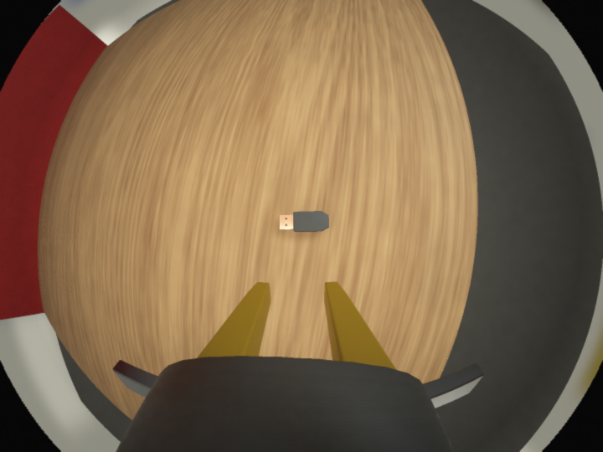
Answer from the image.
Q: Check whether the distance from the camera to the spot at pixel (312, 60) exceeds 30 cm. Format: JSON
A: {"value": false}
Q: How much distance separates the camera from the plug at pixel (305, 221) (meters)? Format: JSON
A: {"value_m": 0.167}
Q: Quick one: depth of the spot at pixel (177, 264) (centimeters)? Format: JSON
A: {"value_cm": 18.9}
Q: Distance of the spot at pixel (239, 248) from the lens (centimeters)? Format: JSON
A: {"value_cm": 18.1}
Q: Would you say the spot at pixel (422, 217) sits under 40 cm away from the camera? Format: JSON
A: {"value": true}
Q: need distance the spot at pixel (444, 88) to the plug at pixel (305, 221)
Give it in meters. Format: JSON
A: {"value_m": 0.237}
